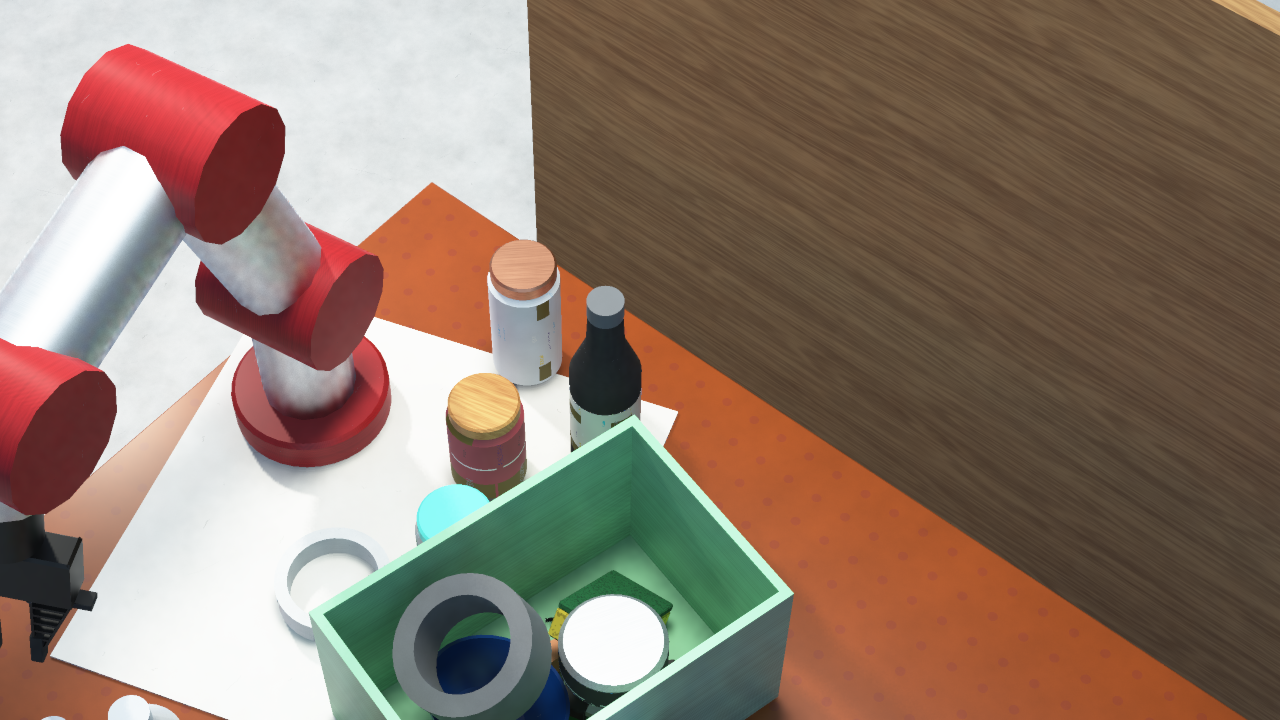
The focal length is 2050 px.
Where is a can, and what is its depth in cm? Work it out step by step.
Pixel: (611, 647)
Edges: (562, 675), (656, 613)
Span in the image = √((656 − 562)² + (675 − 613)²) = 113 px
Real span ≈ 8.7 cm
Depth = focal length × real span ÷ span in the image = 2050 × 8.7 ÷ 113 = 157.8 cm
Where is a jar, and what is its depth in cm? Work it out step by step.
Pixel: (486, 434)
Edges: (448, 439), (524, 432)
Span in the image = √((524 − 448)² + (439 − 432)²) = 76 px
Real span ≈ 6.3 cm
Depth = focal length × real span ÷ span in the image = 2050 × 6.3 ÷ 76 = 169.9 cm
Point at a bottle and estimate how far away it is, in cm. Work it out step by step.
Pixel: (603, 371)
Edges: (569, 369), (641, 369)
Span in the image = 641 − 569 = 72 px
Real span ≈ 5.9 cm
Depth = focal length × real span ÷ span in the image = 2050 × 5.9 ÷ 72 = 168.0 cm
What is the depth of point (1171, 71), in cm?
148.2
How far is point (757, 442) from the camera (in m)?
1.816
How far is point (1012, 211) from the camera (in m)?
1.700
